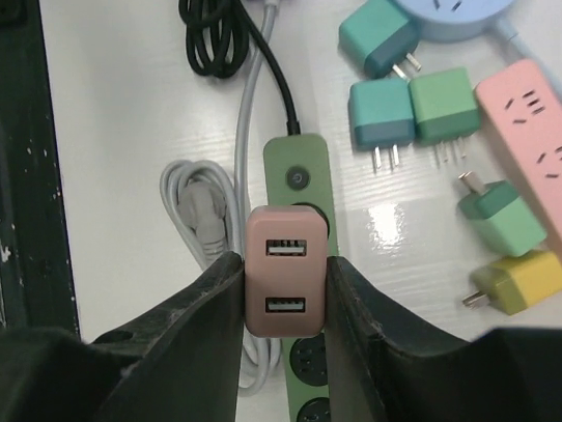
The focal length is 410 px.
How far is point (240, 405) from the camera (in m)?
0.310
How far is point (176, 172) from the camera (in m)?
0.302
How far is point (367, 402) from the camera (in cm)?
7.0
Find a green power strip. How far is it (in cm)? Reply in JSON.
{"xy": [298, 172], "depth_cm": 28.3}
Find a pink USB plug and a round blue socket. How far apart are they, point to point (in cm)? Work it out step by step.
Pink USB plug: pixel (286, 236), depth ≈ 12.4 cm
Round blue socket: pixel (454, 1), depth ≈ 27.6 cm
Gap in the image plane ≈ 18.9 cm
Depth gap = 27.6 - 12.4 = 15.2 cm
Total distance = sqrt(gap in the image plane^2 + depth gap^2) = sqrt(18.9^2 + 15.2^2) = 24.3 cm
